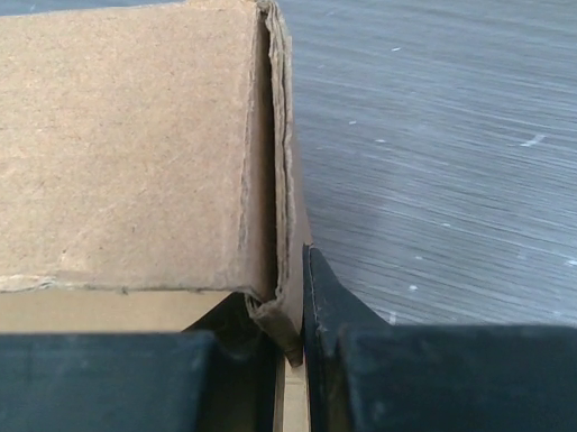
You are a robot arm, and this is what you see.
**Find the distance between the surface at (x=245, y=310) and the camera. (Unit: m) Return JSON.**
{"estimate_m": 0.092}

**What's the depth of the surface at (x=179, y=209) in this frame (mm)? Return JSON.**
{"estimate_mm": 71}

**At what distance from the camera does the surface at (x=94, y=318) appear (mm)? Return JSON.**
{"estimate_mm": 239}

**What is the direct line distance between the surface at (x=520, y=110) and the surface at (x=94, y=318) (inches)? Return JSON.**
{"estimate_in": 10.6}

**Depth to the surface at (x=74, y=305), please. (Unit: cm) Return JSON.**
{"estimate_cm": 24.3}

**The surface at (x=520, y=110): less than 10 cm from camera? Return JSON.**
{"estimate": false}

